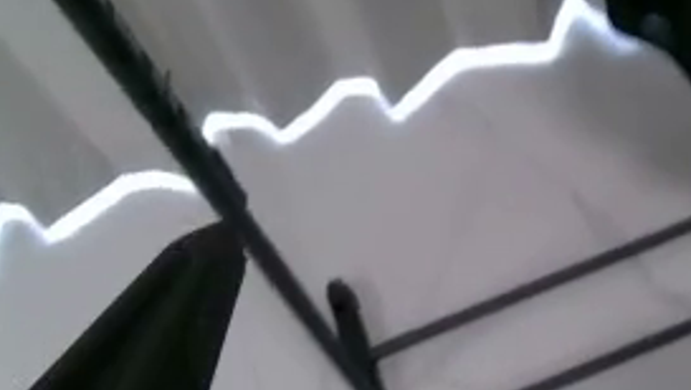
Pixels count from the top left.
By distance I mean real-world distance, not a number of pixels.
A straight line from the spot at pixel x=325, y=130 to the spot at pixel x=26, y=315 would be 0.5 m long.
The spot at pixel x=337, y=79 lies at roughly 1.3 m from the camera.
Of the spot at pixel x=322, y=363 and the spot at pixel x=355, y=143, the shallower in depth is the spot at pixel x=322, y=363.
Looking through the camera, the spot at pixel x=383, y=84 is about 1.3 m away.
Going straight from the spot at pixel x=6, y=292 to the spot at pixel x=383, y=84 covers 0.7 m.
